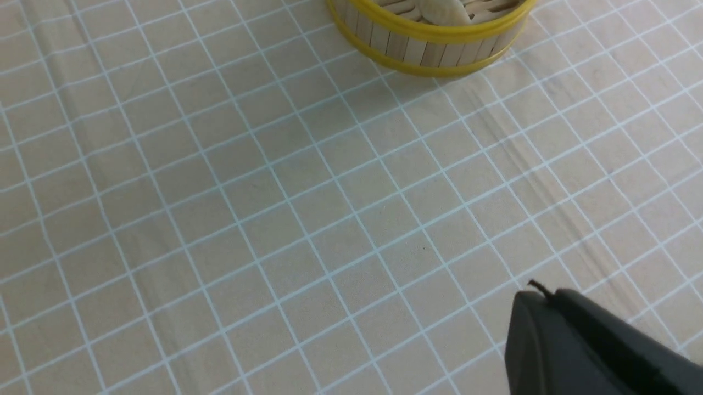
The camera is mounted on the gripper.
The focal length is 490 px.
* **steamer pixel:** (x=439, y=50)
